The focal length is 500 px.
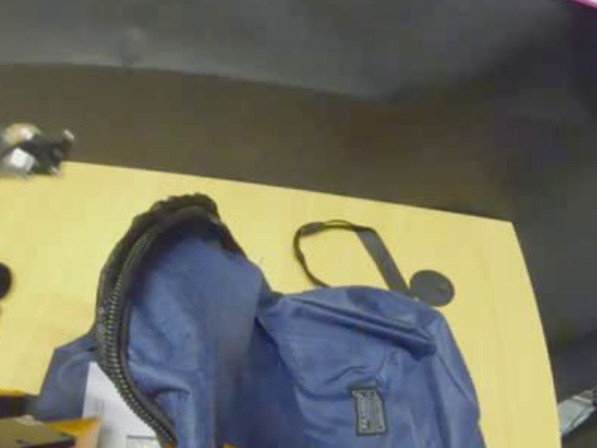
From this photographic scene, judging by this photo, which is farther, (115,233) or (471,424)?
(115,233)

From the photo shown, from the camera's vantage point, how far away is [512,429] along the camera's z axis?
0.430 m

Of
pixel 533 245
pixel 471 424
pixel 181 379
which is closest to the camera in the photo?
pixel 181 379

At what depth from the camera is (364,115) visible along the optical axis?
60.4 centimetres

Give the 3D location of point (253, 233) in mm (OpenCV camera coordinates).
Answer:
(-55, 13, 618)

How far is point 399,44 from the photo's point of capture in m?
0.529

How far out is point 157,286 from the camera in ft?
0.503

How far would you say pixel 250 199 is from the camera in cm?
67.4

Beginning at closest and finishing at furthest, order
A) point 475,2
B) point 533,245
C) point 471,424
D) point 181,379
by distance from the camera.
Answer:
point 181,379, point 471,424, point 475,2, point 533,245

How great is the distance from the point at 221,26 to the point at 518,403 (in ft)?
1.884

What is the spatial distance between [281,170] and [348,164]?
93 mm

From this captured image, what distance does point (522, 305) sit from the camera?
0.567 meters

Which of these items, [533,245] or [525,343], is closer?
[525,343]

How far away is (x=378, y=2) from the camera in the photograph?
497 mm

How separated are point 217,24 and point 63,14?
8.20 inches

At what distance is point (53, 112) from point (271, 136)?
13.02 inches

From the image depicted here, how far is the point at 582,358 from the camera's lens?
0.852m

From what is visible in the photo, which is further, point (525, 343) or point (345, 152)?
point (345, 152)

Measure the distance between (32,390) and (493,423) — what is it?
46.2cm

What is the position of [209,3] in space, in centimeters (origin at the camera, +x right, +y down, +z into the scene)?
(-8.9, -29.6, 52.4)

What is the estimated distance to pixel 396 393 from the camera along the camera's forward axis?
0.402 metres

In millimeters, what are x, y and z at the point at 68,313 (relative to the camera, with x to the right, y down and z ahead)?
(-247, 107, 486)

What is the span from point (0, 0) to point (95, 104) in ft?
0.752
